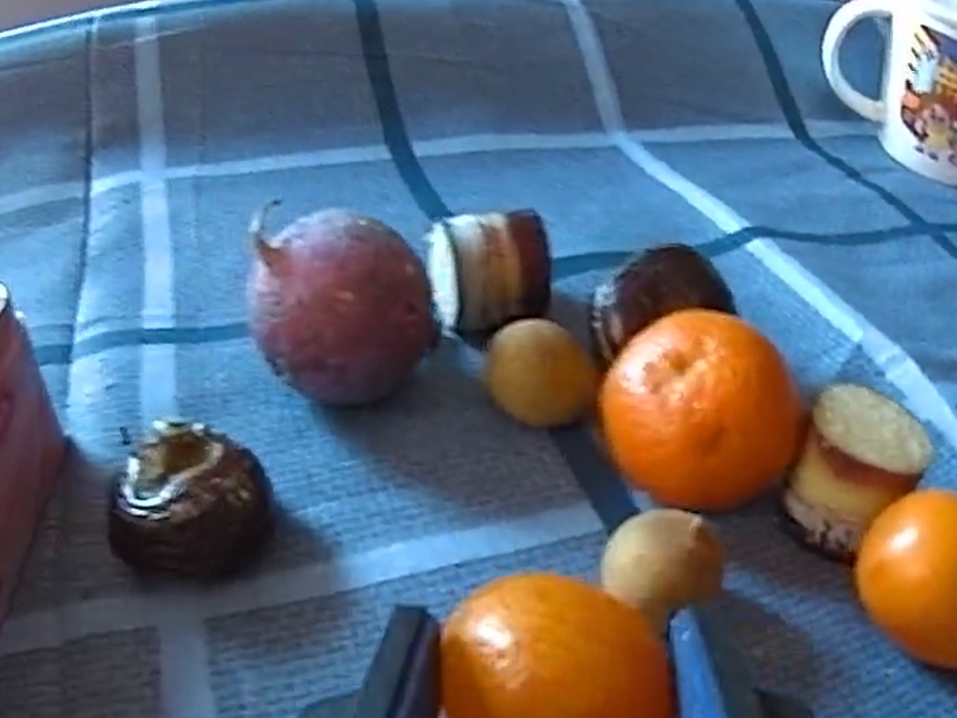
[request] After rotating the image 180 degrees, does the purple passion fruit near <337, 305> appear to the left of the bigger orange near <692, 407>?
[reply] no
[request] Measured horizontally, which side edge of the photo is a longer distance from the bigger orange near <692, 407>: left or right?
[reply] left
